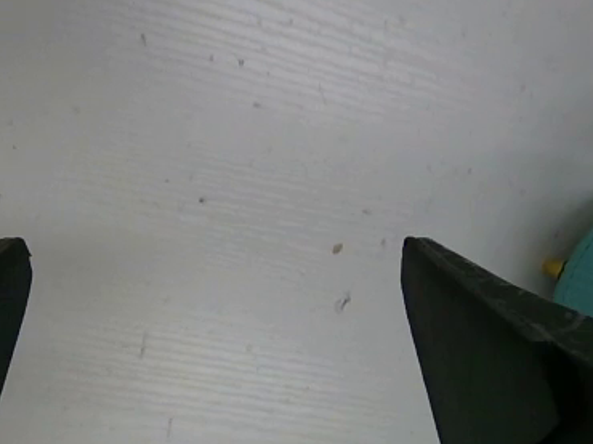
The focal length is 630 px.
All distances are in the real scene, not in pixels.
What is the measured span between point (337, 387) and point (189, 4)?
7.64 inches

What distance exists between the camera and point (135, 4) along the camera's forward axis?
249 mm

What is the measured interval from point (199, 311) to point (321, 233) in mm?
67

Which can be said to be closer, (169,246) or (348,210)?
(169,246)

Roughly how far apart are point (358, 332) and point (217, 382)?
0.07 m

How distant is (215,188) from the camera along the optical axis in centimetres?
27.6

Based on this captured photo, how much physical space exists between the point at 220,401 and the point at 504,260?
163 mm

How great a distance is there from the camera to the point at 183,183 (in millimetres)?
270

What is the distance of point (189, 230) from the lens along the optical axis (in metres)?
0.28

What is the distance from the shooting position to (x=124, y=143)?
257 millimetres

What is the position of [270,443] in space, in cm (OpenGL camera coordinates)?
(-1.3, -10.6, -30.9)

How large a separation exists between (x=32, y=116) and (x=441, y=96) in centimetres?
18.9

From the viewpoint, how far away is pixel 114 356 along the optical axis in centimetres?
27.3

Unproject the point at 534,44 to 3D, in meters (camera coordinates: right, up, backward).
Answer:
(0.120, 0.090, -0.323)

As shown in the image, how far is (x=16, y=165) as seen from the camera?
243mm

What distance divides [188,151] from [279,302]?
83 mm

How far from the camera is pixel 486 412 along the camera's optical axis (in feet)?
0.35

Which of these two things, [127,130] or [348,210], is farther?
[348,210]

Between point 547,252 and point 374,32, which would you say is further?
point 547,252

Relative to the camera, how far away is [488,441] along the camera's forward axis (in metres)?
0.11

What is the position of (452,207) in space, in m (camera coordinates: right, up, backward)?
(0.077, 0.008, -0.323)

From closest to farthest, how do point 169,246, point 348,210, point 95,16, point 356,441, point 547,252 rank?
1. point 95,16
2. point 169,246
3. point 348,210
4. point 356,441
5. point 547,252

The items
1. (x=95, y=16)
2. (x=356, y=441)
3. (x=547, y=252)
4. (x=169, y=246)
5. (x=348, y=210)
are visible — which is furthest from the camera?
(x=547, y=252)
